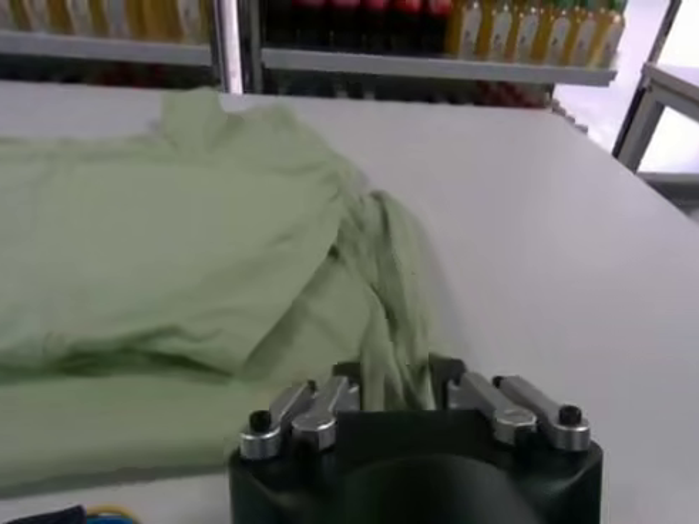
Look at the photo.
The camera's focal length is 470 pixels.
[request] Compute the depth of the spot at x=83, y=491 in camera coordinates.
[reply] Approx. 21.0 centimetres
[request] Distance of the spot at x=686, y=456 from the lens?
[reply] Approx. 22.6 centimetres
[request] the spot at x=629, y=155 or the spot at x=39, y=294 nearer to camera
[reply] The spot at x=39, y=294
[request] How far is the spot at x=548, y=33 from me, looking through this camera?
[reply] Approx. 109.4 centimetres
